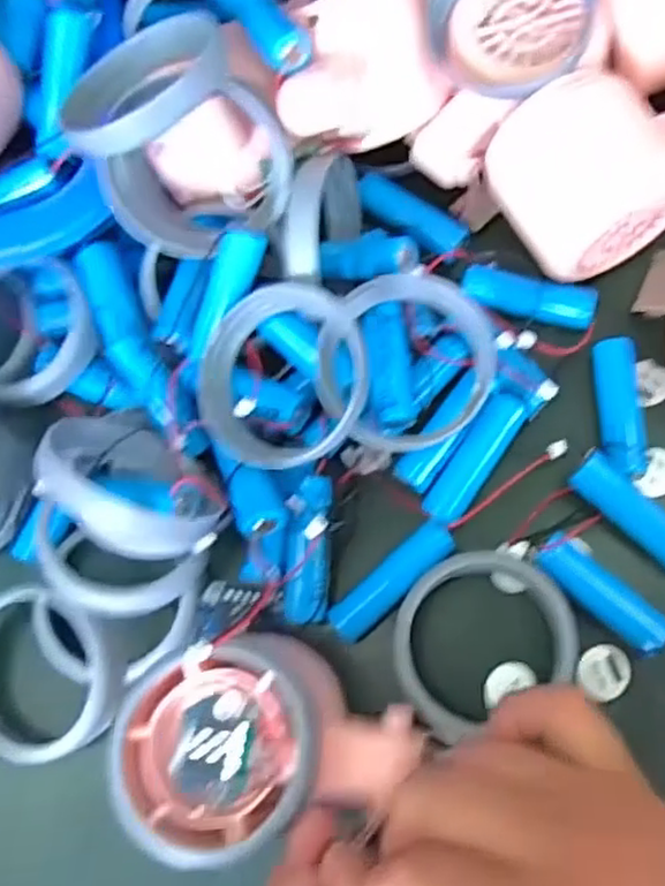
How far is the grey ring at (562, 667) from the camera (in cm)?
25.0
